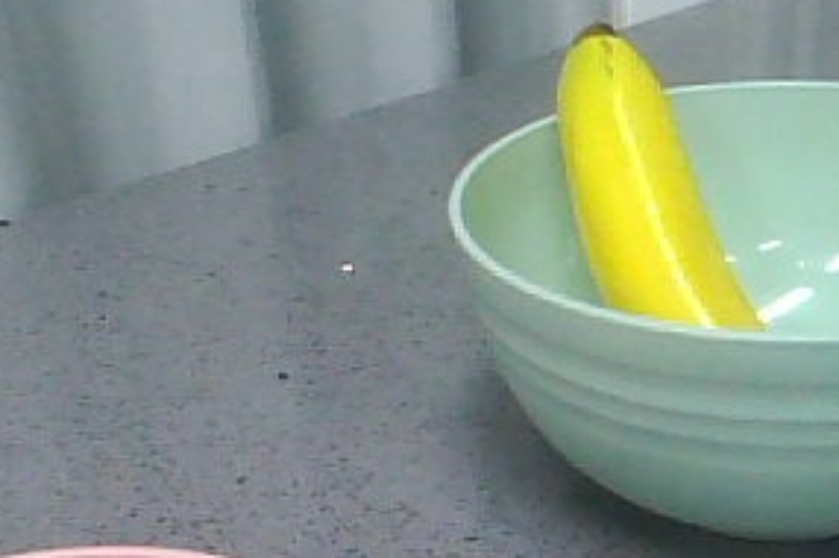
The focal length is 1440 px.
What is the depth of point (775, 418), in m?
0.347
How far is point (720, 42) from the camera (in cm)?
88.1
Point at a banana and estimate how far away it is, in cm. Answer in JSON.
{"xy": [649, 239], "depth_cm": 43.8}
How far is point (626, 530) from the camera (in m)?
0.439
